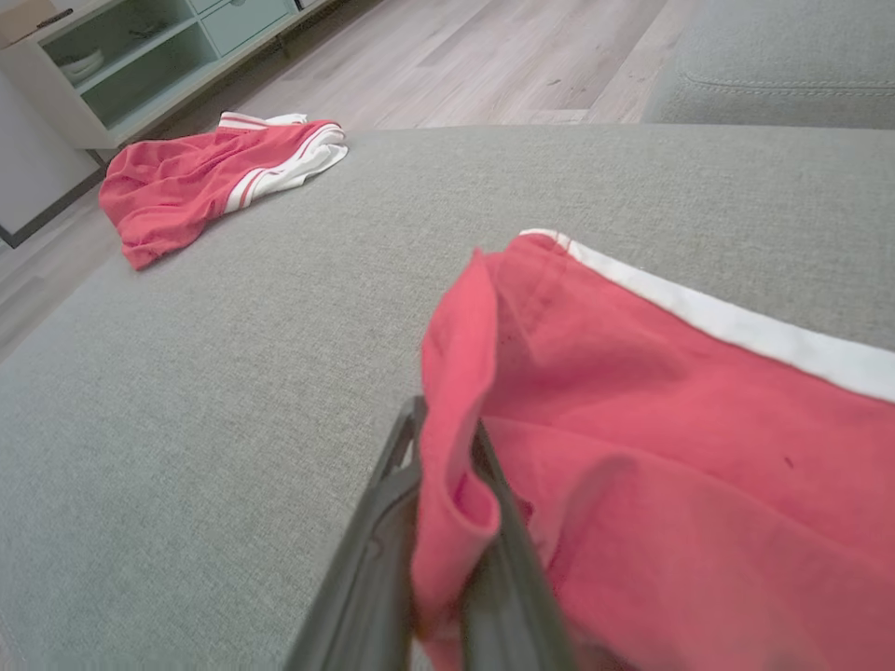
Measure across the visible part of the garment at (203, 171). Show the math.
Actual size: about 20.6 cm
Edges: (111, 219), (305, 120)
Size in the image = sqrt((305 - 111)^2 + (219 - 120)^2) = 218 px
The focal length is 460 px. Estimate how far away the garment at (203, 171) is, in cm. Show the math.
Distance = focal length * actual size / size in the image = 460 * 20.6 / 218 = 43.5 cm
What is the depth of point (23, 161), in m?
1.658
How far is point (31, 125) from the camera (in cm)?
164.3
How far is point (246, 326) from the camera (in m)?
0.287
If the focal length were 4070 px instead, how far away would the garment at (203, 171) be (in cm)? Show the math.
Distance = focal length * actual size / size in the image = 4070 * 20.6 / 218 = 384.6 cm
